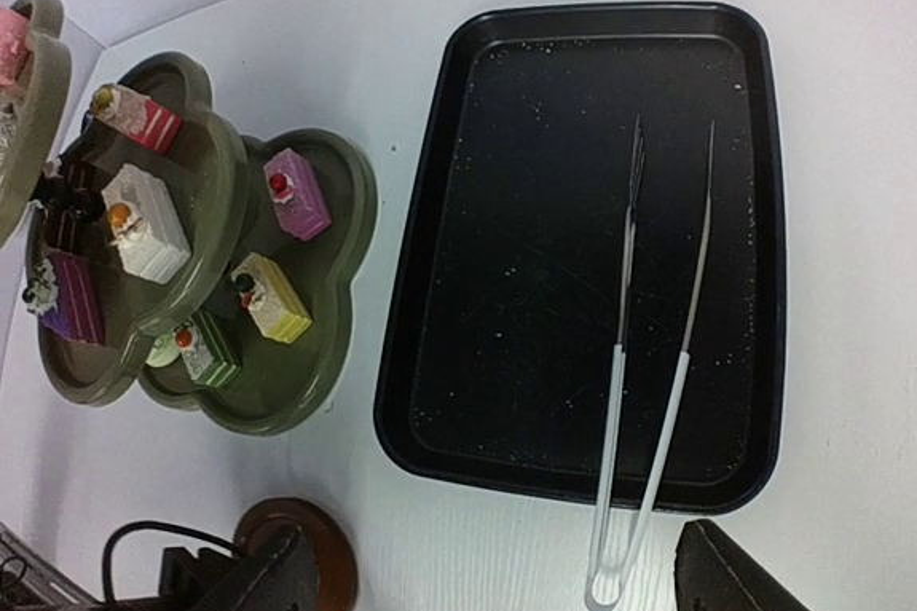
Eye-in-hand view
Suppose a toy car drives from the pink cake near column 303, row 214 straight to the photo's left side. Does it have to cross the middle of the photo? no
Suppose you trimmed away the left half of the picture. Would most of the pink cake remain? no
